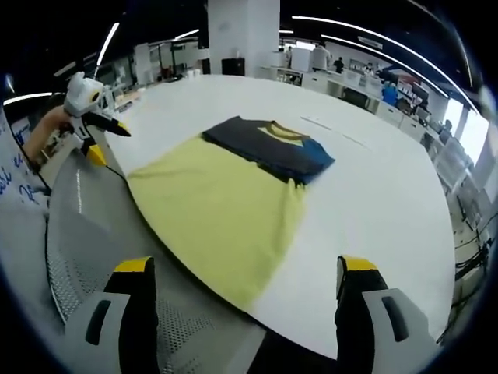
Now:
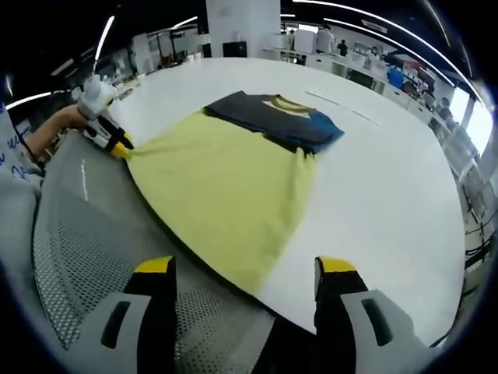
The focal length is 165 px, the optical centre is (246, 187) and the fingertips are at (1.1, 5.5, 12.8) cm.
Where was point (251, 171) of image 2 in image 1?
[246, 201]
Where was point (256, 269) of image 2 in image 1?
[249, 290]
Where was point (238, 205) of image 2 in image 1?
[233, 232]
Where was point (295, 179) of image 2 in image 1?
[285, 209]
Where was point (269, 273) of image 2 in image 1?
[261, 294]
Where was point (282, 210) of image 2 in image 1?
[273, 238]
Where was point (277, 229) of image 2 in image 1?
[268, 254]
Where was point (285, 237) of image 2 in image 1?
[276, 261]
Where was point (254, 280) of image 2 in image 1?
[247, 299]
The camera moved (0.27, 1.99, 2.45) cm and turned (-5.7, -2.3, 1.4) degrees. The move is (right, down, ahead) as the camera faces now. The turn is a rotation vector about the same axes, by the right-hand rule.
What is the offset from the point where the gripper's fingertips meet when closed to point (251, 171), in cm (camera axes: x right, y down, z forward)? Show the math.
Match in image 1: (246, 201)
Lens distortion: too large to triangulate
Estimated depth ≈ 25.5 cm
Right of the camera = (x - centre x) · depth / focal length = (251 - 246) · 25.5 / 165 = 0.8 cm
Down from the camera = (y - centre y) · depth / focal length = (171 - 187) · 25.5 / 165 = -2.5 cm
Offset = (right, down, depth) - fingertips = (0.8, -2.5, 25.5) - (1.1, 5.5, 12.8) = (-0.3, -8.0, 12.7) cm
If I closed now, would that point be between the fingertips? no
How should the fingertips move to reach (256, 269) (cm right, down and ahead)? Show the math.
Match in image 1: (249, 290)
Lens distortion: too large to triangulate
Estimated depth ≈ 16.2 cm
Right of the camera ≈ 1.1 cm
Down from the camera ≈ 8.9 cm
Offset = (right, down, depth) - fingertips = (1.1, 8.9, 16.2) - (1.1, 5.5, 12.8) = (0.0, 3.4, 3.4) cm
If I closed now, would that point be between the fingertips? no
